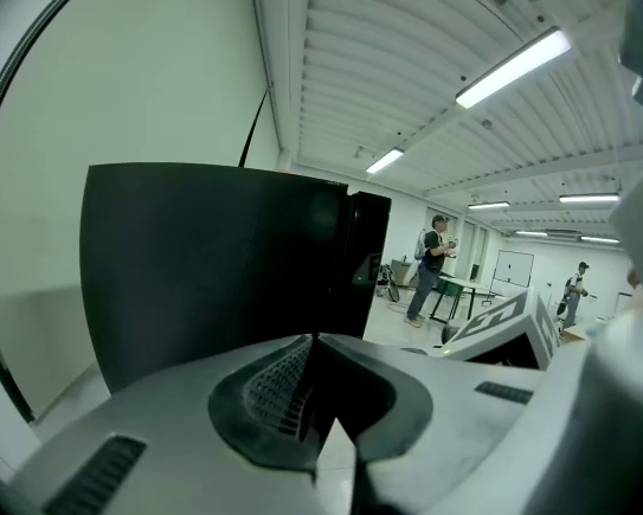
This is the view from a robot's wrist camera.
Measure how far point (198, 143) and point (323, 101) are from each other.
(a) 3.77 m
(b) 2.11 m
b
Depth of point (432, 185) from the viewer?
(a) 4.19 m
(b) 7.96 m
a
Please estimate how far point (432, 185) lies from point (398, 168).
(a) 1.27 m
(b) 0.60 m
a
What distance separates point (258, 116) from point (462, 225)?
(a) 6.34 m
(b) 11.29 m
a
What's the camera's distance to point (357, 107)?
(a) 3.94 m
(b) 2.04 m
b
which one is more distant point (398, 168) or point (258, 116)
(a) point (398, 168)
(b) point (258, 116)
a
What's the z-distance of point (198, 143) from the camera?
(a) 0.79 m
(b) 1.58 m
a
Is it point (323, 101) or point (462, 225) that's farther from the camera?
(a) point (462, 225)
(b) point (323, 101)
a
